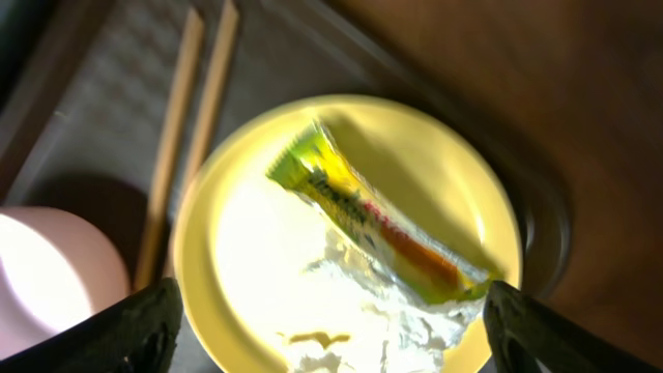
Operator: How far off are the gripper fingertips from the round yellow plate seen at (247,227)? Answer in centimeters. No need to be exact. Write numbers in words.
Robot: twelve centimetres
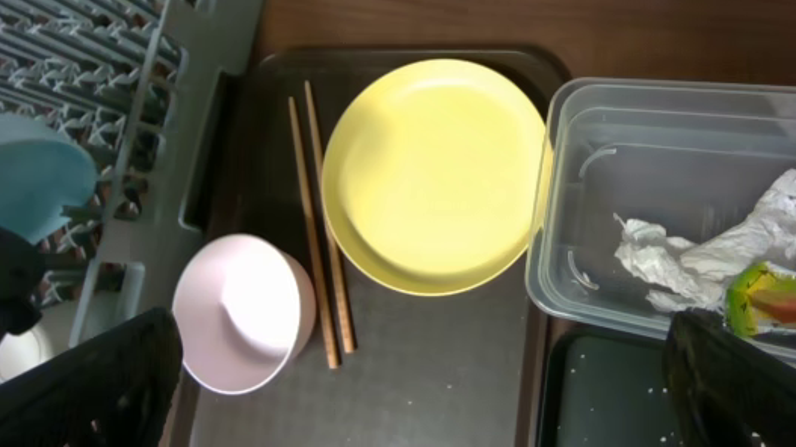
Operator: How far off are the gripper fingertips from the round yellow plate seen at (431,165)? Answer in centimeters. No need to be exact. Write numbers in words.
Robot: thirty-one centimetres
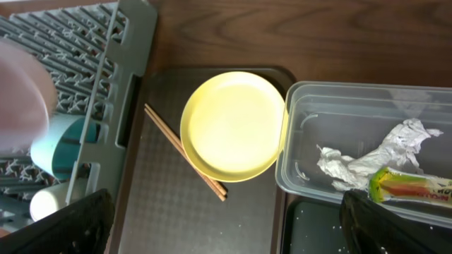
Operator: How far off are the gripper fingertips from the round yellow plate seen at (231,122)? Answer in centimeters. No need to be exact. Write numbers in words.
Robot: thirty-one centimetres
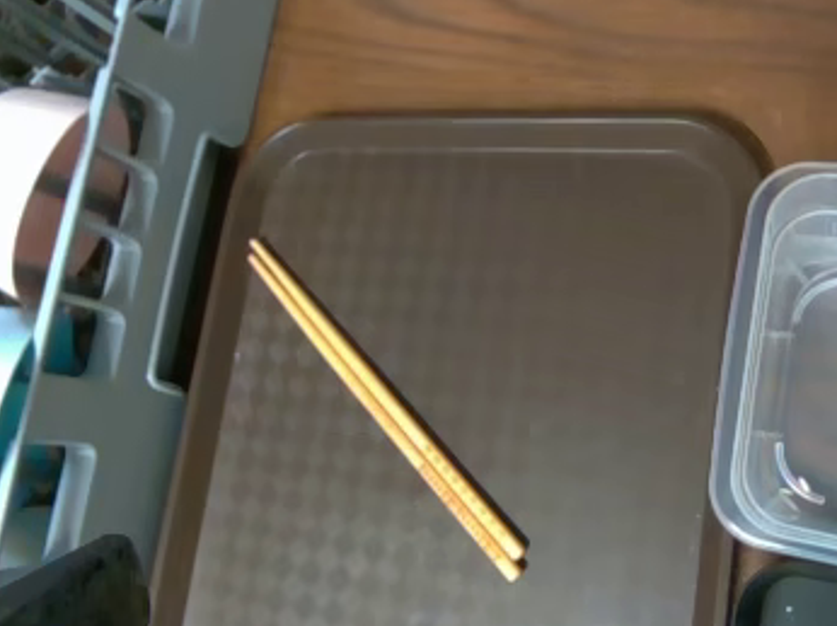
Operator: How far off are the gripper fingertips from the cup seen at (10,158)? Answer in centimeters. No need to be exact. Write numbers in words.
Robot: thirty-eight centimetres
